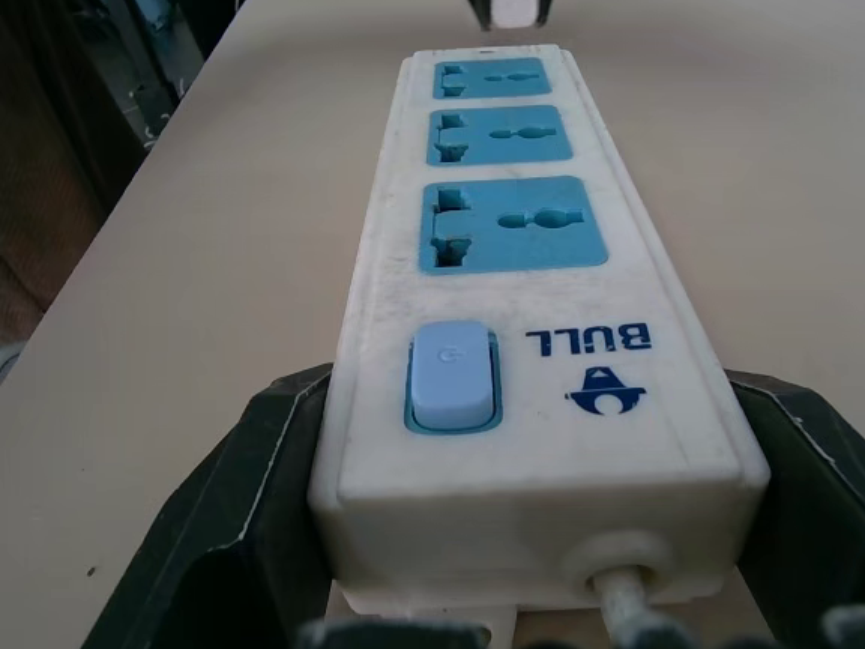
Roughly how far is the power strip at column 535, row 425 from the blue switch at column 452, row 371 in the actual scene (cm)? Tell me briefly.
approx 1.3 centimetres
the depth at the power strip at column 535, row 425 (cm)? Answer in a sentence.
The depth is 7.3 centimetres.
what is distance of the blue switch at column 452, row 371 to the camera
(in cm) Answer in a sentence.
I'd estimate 7.7 centimetres.
